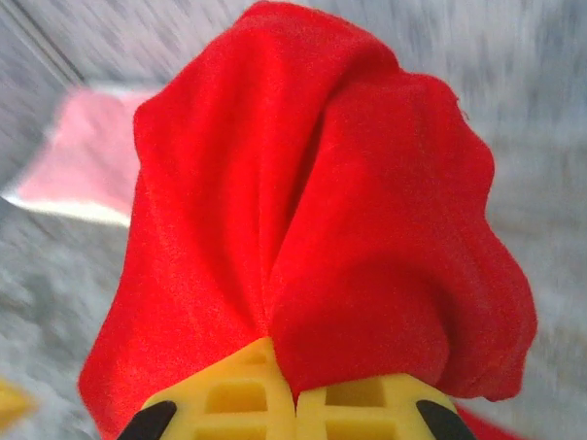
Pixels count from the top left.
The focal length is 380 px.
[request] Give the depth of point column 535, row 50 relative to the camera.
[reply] It's 0.360 m away.
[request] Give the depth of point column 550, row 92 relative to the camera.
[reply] It's 0.390 m away.
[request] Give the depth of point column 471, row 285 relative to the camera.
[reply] It's 0.084 m away.
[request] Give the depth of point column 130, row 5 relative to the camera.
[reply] It's 0.502 m away.
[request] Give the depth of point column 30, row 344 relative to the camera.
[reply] It's 0.431 m away.
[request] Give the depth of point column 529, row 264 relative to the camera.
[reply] It's 0.333 m away.
